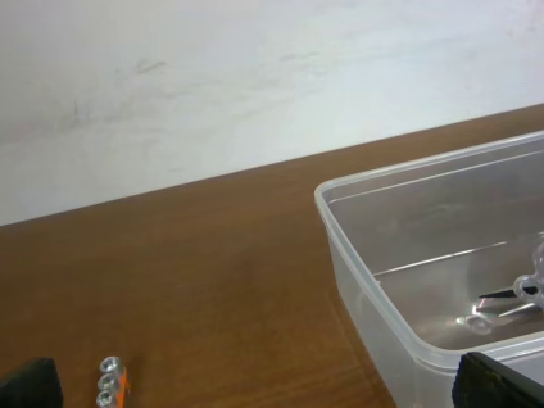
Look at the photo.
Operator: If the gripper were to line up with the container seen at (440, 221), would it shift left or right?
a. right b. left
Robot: a
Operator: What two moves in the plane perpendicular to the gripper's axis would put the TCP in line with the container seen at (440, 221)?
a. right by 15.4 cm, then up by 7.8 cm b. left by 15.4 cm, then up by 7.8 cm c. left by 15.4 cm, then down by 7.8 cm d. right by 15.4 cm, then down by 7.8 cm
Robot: d
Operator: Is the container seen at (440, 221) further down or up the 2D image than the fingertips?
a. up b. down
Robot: a
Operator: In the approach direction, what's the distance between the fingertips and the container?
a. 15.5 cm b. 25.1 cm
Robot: b
